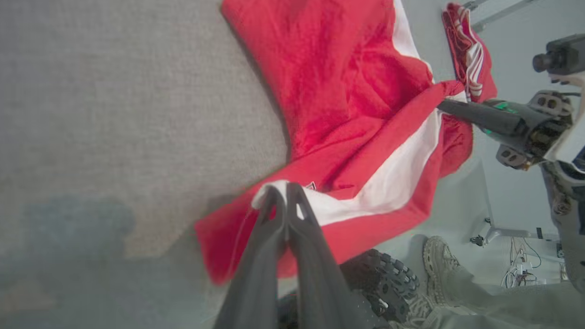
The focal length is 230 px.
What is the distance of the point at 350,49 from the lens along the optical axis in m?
0.180

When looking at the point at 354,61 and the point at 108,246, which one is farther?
the point at 354,61

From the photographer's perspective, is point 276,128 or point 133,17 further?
point 276,128

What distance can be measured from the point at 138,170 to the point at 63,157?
3.4cm

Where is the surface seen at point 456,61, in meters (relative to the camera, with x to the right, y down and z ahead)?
(0.302, -0.189, 0.417)

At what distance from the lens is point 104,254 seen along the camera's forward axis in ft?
0.399

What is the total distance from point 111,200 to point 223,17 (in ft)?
0.459

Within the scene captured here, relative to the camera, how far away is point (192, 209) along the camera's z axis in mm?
149

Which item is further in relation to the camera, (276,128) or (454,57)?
(454,57)

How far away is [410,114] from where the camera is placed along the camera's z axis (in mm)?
229

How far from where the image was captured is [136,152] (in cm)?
12.9

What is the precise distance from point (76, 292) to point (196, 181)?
0.082 metres

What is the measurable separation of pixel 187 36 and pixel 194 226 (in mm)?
124

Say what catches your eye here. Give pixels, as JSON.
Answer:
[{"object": "wheel", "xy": [380, 280]}]

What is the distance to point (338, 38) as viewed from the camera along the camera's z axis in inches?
6.71

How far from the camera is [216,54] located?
158 mm

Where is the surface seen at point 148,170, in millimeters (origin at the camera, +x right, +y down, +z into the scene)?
(-84, 4, 133)

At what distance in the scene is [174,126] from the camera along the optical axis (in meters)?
0.141
